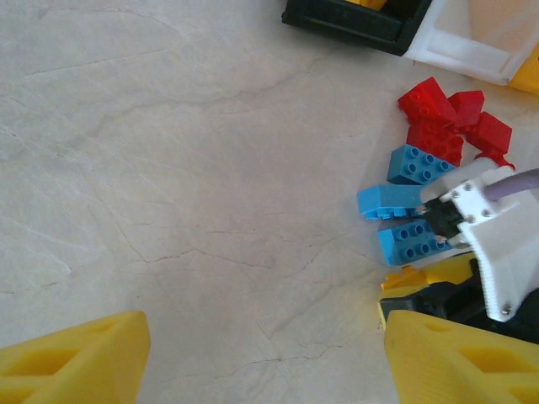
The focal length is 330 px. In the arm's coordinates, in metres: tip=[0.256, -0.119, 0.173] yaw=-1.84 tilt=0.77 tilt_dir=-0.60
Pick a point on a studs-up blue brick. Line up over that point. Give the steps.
Studs-up blue brick: at (407, 243)
Where the gripper would land: (202, 306)
Error right in the picture ≈ 0.163 m
Error up in the picture ≈ 0.047 m
Picture right, in the arm's axes = (cos(yaw), sin(yaw)) = (cos(-1.84), sin(-1.84)) = (-0.266, -0.964)
Picture up, in the arm's axes = (-sin(yaw), cos(yaw)) = (0.964, -0.266)
Move = error right × picture right + error up × picture up = 0.163 × (-0.266, -0.964) + 0.047 × (0.964, -0.266) = (0.002, -0.170) m
Goal = tip + move = (0.256, -0.119) + (0.002, -0.170) = (0.258, -0.289) m
Length of the move = √(0.002² + (-0.170)²) = 0.170 m
Lined up before moving (within 0.02 m)? 0.170 ≥ 0.02, so no
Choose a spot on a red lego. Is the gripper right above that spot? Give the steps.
Red lego: at (425, 103)
Where the gripper would land: (202, 306)
Error right in the picture ≈ 0.192 m
Error up in the picture ≈ 0.175 m
Picture right, in the arm's axes = (cos(yaw), sin(yaw)) = (cos(-1.84), sin(-1.84)) = (-0.266, -0.964)
Picture up, in the arm's axes = (-sin(yaw), cos(yaw)) = (0.964, -0.266)
Move = error right × picture right + error up × picture up = 0.192 × (-0.266, -0.964) + 0.175 × (0.964, -0.266) = (0.118, -0.232) m
Goal = tip + move = (0.256, -0.119) + (0.118, -0.232) = (0.374, -0.351) m
Length of the move = √(0.118² + (-0.232)²) = 0.260 m
Lined up (within 0.02 m)? 0.260 ≥ 0.02, so no
